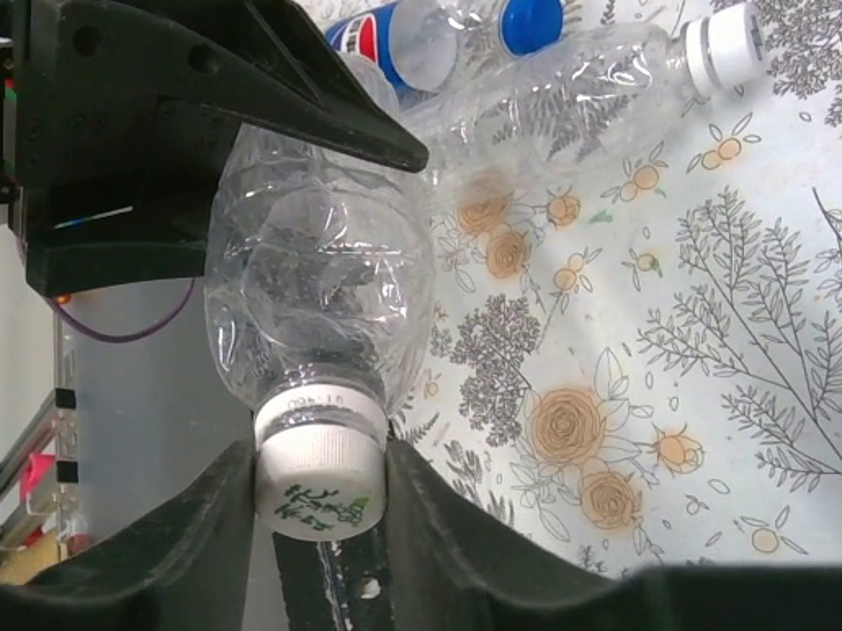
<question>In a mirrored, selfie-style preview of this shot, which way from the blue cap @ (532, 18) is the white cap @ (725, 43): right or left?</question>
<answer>left</answer>
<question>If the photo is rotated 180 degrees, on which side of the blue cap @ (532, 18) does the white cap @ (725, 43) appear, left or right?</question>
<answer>left</answer>
